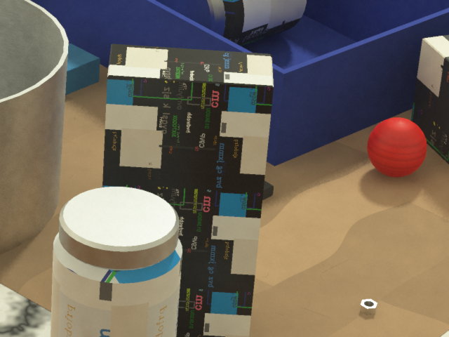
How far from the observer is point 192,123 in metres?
1.028

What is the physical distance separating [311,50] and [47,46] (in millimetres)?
298

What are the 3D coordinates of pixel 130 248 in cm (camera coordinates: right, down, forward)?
(-4.9, 4.1, 93.7)

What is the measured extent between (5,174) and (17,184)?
0.016 meters

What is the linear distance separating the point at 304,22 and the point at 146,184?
0.490 m

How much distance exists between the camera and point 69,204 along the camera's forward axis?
3.175 feet

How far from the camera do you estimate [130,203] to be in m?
0.973

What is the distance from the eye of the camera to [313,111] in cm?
130.7

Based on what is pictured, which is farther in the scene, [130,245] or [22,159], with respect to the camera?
[22,159]

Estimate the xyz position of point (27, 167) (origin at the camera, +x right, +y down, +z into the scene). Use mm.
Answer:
(-127, -1, 1159)

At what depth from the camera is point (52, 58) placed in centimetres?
123.0

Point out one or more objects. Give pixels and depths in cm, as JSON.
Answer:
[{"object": "jar", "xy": [116, 266], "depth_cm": 94.0}, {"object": "ball", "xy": [396, 147], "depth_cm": 127.3}]

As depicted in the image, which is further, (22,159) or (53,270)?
(22,159)

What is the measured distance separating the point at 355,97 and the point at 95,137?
195mm

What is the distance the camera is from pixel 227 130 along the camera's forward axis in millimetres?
1031

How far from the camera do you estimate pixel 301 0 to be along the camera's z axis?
1.441 metres

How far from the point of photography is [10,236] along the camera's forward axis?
117.5cm

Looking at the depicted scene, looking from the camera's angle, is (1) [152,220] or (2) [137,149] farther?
(2) [137,149]
